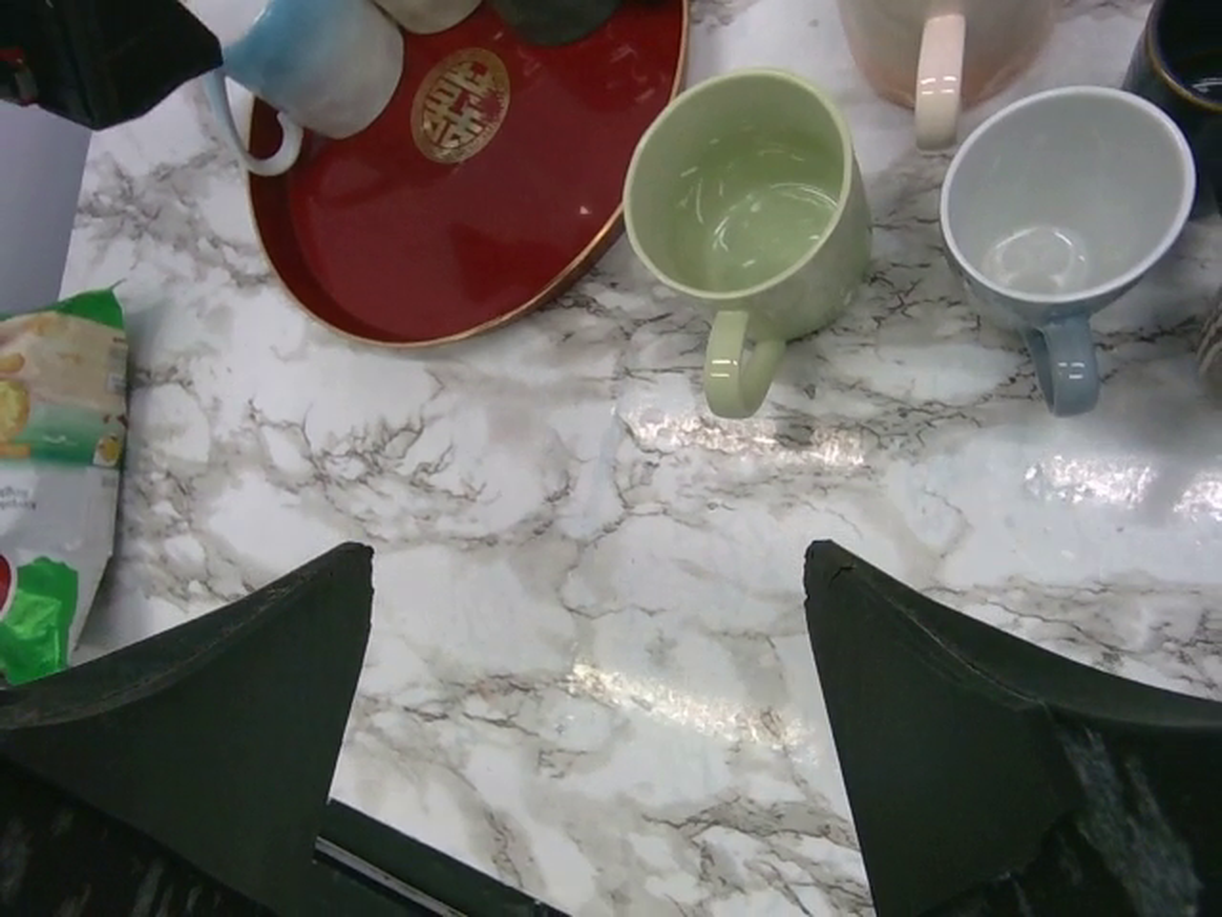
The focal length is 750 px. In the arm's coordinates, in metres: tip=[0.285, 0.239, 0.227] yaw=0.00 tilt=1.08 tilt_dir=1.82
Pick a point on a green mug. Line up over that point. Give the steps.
Green mug: pixel (745, 191)
Going straight down, the gripper lands at: (802, 571)
Gap right in the image ~ -0.009 m
Gap up in the image ~ 0.167 m
Image right, in the arm's axes = (cos(yaw), sin(yaw)) = (cos(0.00), sin(0.00)) = (1.000, 0.000)
Image up, in the arm's axes = (-sin(yaw), cos(yaw)) = (0.000, 1.000)
Move = gap right * image right + gap up * image up = -0.009 * (1.000, 0.000) + 0.167 * (0.000, 1.000) = (-0.009, 0.167) m
New position = tip + move = (0.285, 0.239) + (-0.009, 0.167) = (0.276, 0.406) m
Length of the move = sqrt((-0.009)**2 + 0.167**2) = 0.167 m
Lined up to begin with (within 0.02 m)? 0.167 >= 0.02, so no
